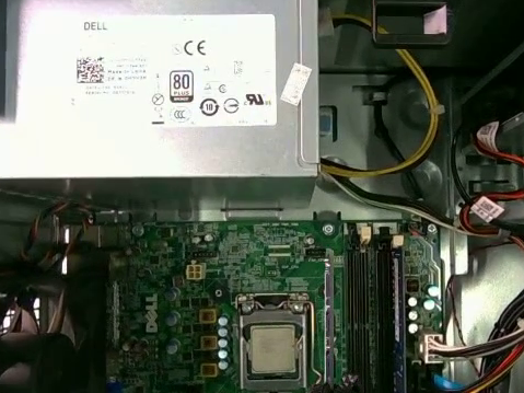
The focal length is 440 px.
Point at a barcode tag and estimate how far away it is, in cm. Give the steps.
Location: (299, 78)
Edge pixels: (289, 103), (302, 65)
Span in the image = √((302 - 289)² + (103 - 65)²) = 40 px
Real span ≈ 1.5 cm
Distance from the camera = focal length · real span / span in the image = 440 · 1.5 / 40 = 16.5 cm
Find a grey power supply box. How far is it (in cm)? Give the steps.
Location: (160, 89)
Edge pixels: (2, 90), (317, 87)
Span in the image = √((317 - 2)² + (90 - 87)²) = 315 px
Real span ≈ 11.8 cm
Distance from the camera = focal length · real span / span in the image = 440 · 11.8 / 315 = 16.5 cm
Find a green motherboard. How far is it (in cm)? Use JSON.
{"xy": [235, 314], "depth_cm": 30.1}
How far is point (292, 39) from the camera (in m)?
0.164
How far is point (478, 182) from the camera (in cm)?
31.2
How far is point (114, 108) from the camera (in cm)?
16.1
